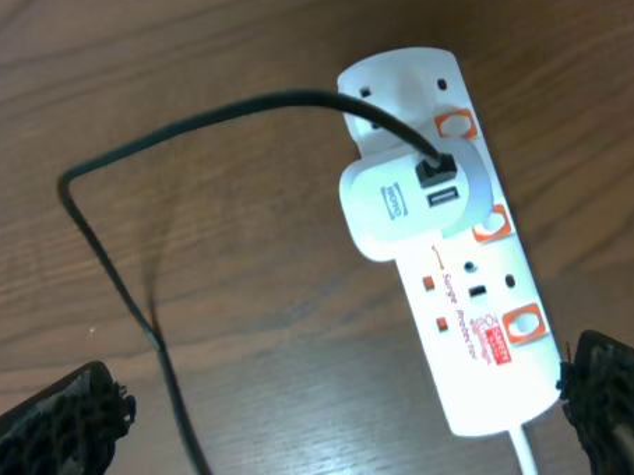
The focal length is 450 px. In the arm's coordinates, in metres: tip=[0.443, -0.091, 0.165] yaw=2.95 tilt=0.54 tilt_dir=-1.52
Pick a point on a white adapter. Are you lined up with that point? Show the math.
White adapter: at (400, 201)
Going straight down, the gripper lands at: (370, 310)
Offset right in the picture ≈ 0.017 m
Offset up in the picture ≈ 0.054 m
Picture right, in the arm's axes = (cos(yaw), sin(yaw)) = (cos(2.95), sin(2.95)) = (-0.982, 0.190)
Picture up, in the arm's axes = (-sin(yaw), cos(yaw)) = (-0.190, -0.982)
Move = offset right × picture right + offset up × picture up = 0.017 × (-0.982, 0.190) + 0.054 × (-0.190, -0.982) = (-0.027, -0.050) m
New position = tip + move = (0.443, -0.091) + (-0.027, -0.050) = (0.416, -0.141) m
Distance to move = √((-0.027)² + (-0.050)²) = 0.057 m
Lined up (within 0.02 m)? 0.057 ≥ 0.02, so no
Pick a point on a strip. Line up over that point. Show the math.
Strip: at (471, 274)
Going straight down, the gripper lands at: (370, 310)
Offset right in the picture ≈ 0.054 m
Offset up in the picture ≈ 0.021 m
Picture right, in the arm's axes = (cos(yaw), sin(yaw)) = (cos(2.95), sin(2.95)) = (-0.982, 0.190)
Picture up, in the arm's axes = (-sin(yaw), cos(yaw)) = (-0.190, -0.982)
Move = offset right × picture right + offset up × picture up = 0.054 × (-0.982, 0.190) + 0.021 × (-0.190, -0.982) = (-0.057, -0.010) m
New position = tip + move = (0.443, -0.091) + (-0.057, -0.010) = (0.386, -0.101) m
Distance to move = √((-0.057)² + (-0.010)²) = 0.058 m
Lined up to begin with (within 0.02 m)? 0.058 ≥ 0.02, so no
